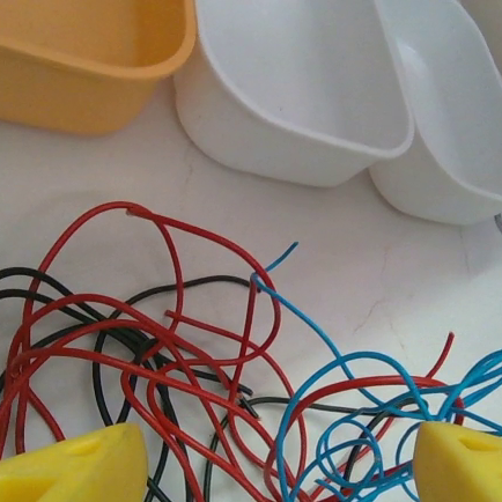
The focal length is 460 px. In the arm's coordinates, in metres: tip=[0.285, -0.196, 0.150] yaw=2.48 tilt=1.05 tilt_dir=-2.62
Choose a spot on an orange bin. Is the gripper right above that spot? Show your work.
Orange bin: pixel (75, 66)
Where the gripper would land: (110, 481)
Gap right in the picture: about -0.056 m
Gap up in the picture: about 0.149 m
Picture right, in the arm's axes = (cos(yaw), sin(yaw)) = (cos(2.48), sin(2.48)) = (-0.789, 0.614)
Picture up, in the arm's axes = (-sin(yaw), cos(yaw)) = (-0.614, -0.789)
Move = gap right * picture right + gap up * picture up = -0.056 * (-0.789, 0.614) + 0.149 * (-0.614, -0.789) = (-0.047, -0.152) m
Goal = tip + move = (0.285, -0.196) + (-0.047, -0.152) = (0.238, -0.348) m
Distance to move = sqrt((-0.047)^2 + (-0.152)^2) = 0.159 m
Lined up (within 0.02 m)? 0.159 >= 0.02, so no
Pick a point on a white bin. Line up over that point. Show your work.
White bin: pixel (290, 95)
Where the gripper would land: (110, 481)
Gap right in the picture: about 0.092 m
Gap up in the picture: about 0.277 m
Picture right, in the arm's axes = (cos(yaw), sin(yaw)) = (cos(2.48), sin(2.48)) = (-0.789, 0.614)
Picture up, in the arm's axes = (-sin(yaw), cos(yaw)) = (-0.614, -0.789)
Move = gap right * picture right + gap up * picture up = 0.092 * (-0.789, 0.614) + 0.277 * (-0.614, -0.789) = (-0.243, -0.162) m
Goal = tip + move = (0.285, -0.196) + (-0.243, -0.162) = (0.042, -0.358) m
Distance to move = sqrt((-0.243)^2 + (-0.162)^2) = 0.292 m
Lined up before the move (within 0.02 m)? 0.292 >= 0.02, so no
